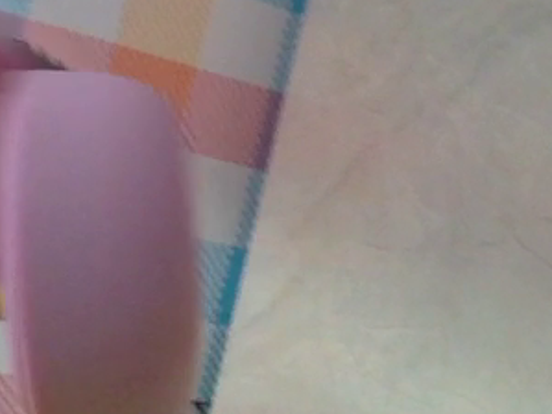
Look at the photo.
How far off is the surface at (39, 98) from the surface at (429, 331)?
They're about 37.5 cm apart.
How far into the scene is the surface at (453, 376), counting from the camera?
Depth: 39.1 cm.
How far does the camera sit from the surface at (69, 93)?
The camera is 7.2 cm from the surface at (69, 93).
When you look at this photo, can you tell me which of the two, the surface at (480, 254) or the surface at (12, 135), is positioned farther away from the camera that took it?
The surface at (480, 254) is deeper.
Quick one: depth of the surface at (89, 143)?
7.0 cm or so.
